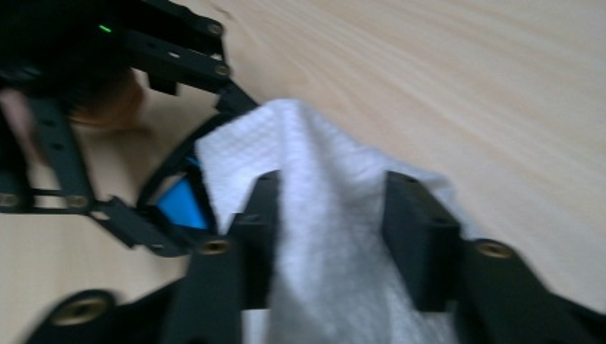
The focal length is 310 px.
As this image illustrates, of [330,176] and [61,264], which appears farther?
[61,264]

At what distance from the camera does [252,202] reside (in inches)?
3.17

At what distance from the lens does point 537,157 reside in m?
0.135

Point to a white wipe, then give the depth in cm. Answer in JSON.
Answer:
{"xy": [323, 238], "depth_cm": 8.4}

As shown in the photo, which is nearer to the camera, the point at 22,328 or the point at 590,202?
the point at 590,202

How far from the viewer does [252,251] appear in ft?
0.231

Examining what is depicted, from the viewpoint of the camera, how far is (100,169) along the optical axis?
220 mm

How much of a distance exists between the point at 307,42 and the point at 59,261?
21.5cm

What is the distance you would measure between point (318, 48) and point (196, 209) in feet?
0.489

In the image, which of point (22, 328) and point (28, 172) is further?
point (22, 328)

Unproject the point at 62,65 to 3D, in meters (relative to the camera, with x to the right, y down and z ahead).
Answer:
(-0.098, -0.044, 0.127)

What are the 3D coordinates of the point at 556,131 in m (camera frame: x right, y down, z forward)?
(0.114, -0.018, 0.139)

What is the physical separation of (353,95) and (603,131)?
11.7 centimetres

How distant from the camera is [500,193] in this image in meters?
0.132

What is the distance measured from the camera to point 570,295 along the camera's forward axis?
0.347 ft

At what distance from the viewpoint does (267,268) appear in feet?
0.235

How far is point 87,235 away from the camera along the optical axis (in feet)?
0.612

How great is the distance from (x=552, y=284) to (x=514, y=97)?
92 millimetres
